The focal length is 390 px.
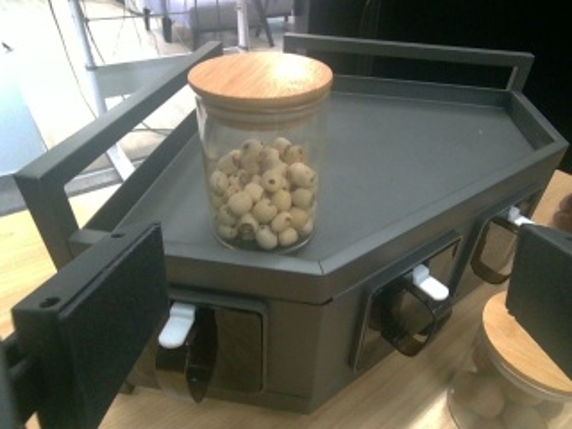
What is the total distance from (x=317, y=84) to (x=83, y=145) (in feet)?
0.361

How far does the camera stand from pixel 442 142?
319mm

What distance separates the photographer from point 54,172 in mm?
167

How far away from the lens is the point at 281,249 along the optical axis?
0.670 ft

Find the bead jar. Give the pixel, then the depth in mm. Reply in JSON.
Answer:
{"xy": [261, 161], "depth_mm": 172}

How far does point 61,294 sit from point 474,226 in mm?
243

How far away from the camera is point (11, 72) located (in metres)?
1.540

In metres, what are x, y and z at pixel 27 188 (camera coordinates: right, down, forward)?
(-0.107, -0.011, 0.165)

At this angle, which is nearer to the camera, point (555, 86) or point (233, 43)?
point (555, 86)

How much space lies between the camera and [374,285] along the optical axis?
0.195 meters

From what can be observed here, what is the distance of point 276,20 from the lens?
3.513 metres

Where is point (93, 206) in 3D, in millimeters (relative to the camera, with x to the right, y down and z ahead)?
(-211, -9, 436)

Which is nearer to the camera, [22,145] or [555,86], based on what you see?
[555,86]

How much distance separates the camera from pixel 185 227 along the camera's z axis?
22.1 centimetres

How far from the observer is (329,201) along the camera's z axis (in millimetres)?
246

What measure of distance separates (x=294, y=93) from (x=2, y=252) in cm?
35.9

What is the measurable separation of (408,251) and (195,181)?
14.2 cm

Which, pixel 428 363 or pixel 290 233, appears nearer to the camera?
pixel 290 233
